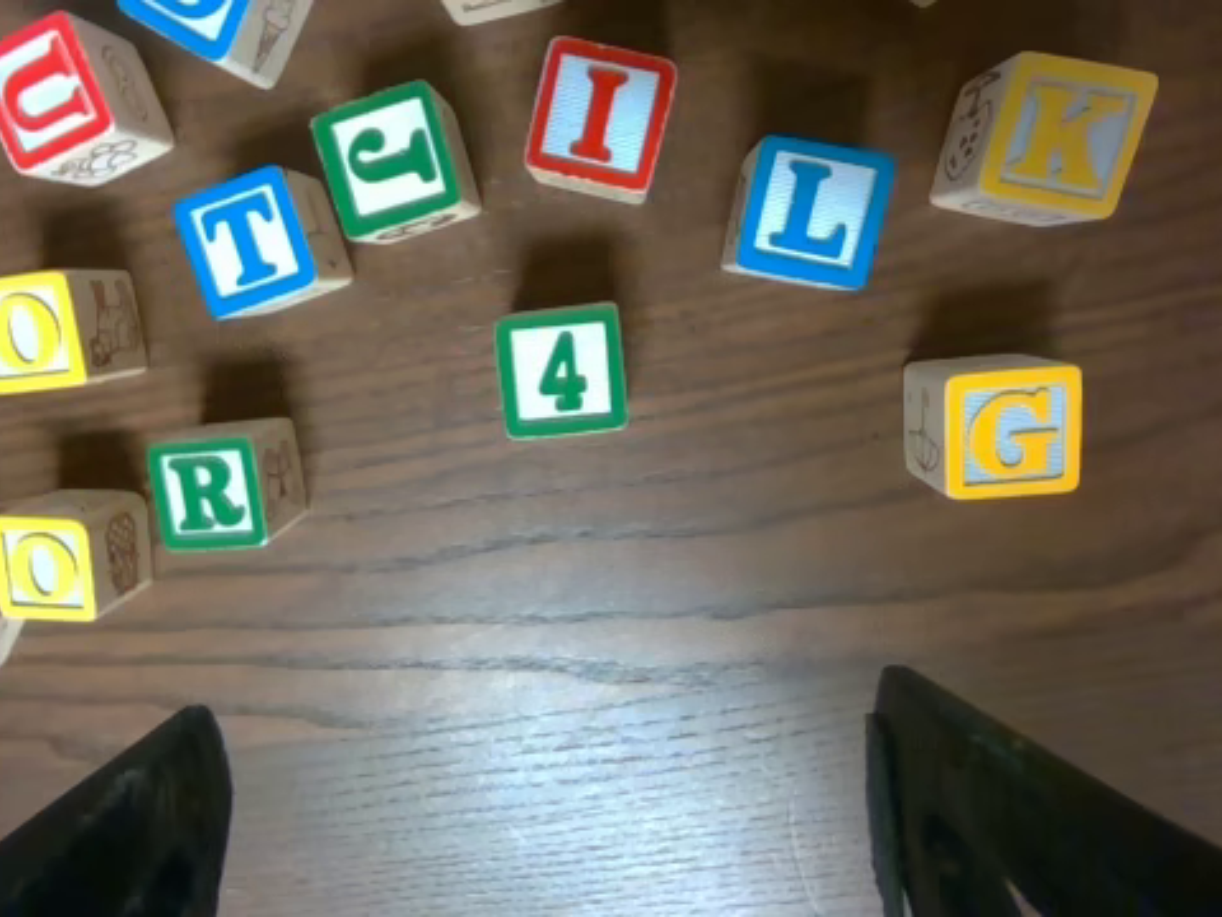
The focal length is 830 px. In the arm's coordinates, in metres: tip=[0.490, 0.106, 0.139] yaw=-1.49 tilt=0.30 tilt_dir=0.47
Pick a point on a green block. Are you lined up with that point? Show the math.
Green block: pixel (563, 383)
Spot straight below the gripper: (584, 501)
Gap right in the picture ~ -0.004 m
Gap up in the picture ~ 0.035 m
Picture right, in the arm's axes = (cos(yaw), sin(yaw)) = (cos(-1.49), sin(-1.49)) = (0.081, -0.997)
Picture up, in the arm's axes = (-sin(yaw), cos(yaw)) = (0.997, 0.081)
Move = gap right * picture right + gap up * picture up = -0.004 * (0.081, -0.997) + 0.035 * (0.997, 0.081) = (0.035, 0.007) m
Goal = tip + move = (0.490, 0.106) + (0.035, 0.007) = (0.525, 0.113) m
Distance to move = sqrt(0.035**2 + 0.007**2) = 0.036 m
Lined up (within 0.02 m)? 0.036 >= 0.02, so no
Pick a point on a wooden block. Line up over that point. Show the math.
Wooden block: pixel (1050, 115)
Spot straight below the gripper: (584, 501)
Gap right in the picture ~ 0.100 m
Gap up in the picture ~ 0.095 m
Picture right, in the arm's axes = (cos(yaw), sin(yaw)) = (cos(-1.49), sin(-1.49)) = (0.081, -0.997)
Picture up, in the arm's axes = (-sin(yaw), cos(yaw)) = (0.997, 0.081)
Move = gap right * picture right + gap up * picture up = 0.100 * (0.081, -0.997) + 0.095 * (0.997, 0.081) = (0.103, -0.092) m
Goal = tip + move = (0.490, 0.106) + (0.103, -0.092) = (0.593, 0.014) m
Distance to move = sqrt(0.103**2 + (-0.092)**2) = 0.138 m
Lined up before the move (within 0.02 m)? 0.138 >= 0.02, so no
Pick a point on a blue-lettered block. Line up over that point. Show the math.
Blue-lettered block: pixel (813, 194)
Spot straight below the gripper: (584, 501)
Gap right in the picture ~ 0.052 m
Gap up in the picture ~ 0.079 m
Picture right, in the arm's axes = (cos(yaw), sin(yaw)) = (cos(-1.49), sin(-1.49)) = (0.081, -0.997)
Picture up, in the arm's axes = (-sin(yaw), cos(yaw)) = (0.997, 0.081)
Move = gap right * picture right + gap up * picture up = 0.052 * (0.081, -0.997) + 0.079 * (0.997, 0.081) = (0.083, -0.045) m
Goal = tip + move = (0.490, 0.106) + (0.083, -0.045) = (0.573, 0.061) m
Distance to move = sqrt(0.083**2 + (-0.045)**2) = 0.094 m
Lined up before the move (within 0.02 m)? 0.094 >= 0.02, so no
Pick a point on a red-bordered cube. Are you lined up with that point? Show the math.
Red-bordered cube: pixel (609, 85)
Spot straight below the gripper: (584, 501)
Gap right in the picture ~ 0.005 m
Gap up in the picture ~ 0.103 m
Picture right, in the arm's axes = (cos(yaw), sin(yaw)) = (cos(-1.49), sin(-1.49)) = (0.081, -0.997)
Picture up, in the arm's axes = (-sin(yaw), cos(yaw)) = (0.997, 0.081)
Move = gap right * picture right + gap up * picture up = 0.005 * (0.081, -0.997) + 0.103 * (0.997, 0.081) = (0.103, 0.003) m
Goal = tip + move = (0.490, 0.106) + (0.103, 0.003) = (0.593, 0.109) m
Distance to move = sqrt(0.103**2 + 0.003**2) = 0.103 m
Lined up (within 0.02 m)? 0.103 >= 0.02, so no
